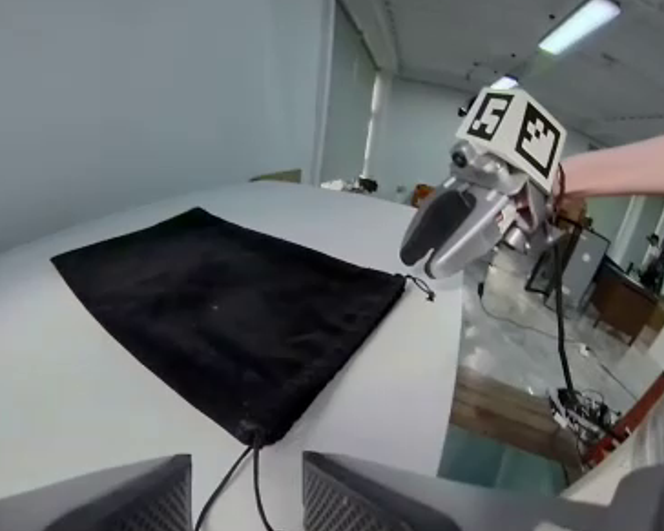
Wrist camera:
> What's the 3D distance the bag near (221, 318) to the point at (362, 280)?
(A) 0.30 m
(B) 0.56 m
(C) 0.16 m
(C)
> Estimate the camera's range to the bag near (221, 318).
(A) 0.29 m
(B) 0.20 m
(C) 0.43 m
(B)
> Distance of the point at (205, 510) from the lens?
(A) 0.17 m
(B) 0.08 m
(B)
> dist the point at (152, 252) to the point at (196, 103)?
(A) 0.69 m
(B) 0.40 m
(A)
